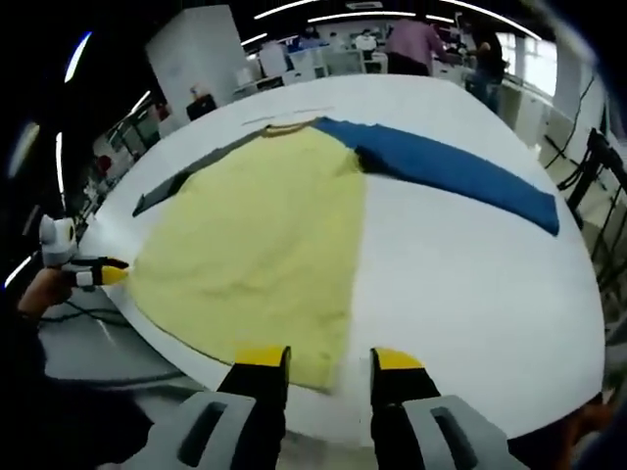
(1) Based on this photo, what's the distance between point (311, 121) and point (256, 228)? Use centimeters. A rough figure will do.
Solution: 28 centimeters
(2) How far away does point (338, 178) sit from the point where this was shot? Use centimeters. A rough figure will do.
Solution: 23 centimeters
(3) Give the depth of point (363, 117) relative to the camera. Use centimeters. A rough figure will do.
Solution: 35 centimeters
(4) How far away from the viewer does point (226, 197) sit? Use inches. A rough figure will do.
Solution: 11 inches
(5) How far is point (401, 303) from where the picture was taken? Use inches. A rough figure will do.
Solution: 6 inches
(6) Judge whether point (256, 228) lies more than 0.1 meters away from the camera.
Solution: yes
